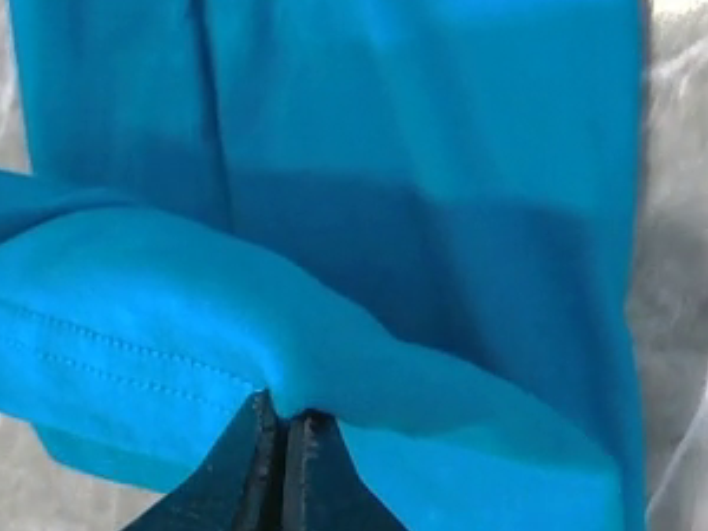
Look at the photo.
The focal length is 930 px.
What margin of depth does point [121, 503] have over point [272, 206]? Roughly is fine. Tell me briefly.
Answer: Around 9 cm, I think.
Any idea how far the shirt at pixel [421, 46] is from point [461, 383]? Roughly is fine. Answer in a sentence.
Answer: The distance is about 9 cm.
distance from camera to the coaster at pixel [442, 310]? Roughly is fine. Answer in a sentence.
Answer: I can't find the coaster in this picture.
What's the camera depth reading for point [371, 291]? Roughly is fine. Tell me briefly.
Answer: Close to 26 cm.
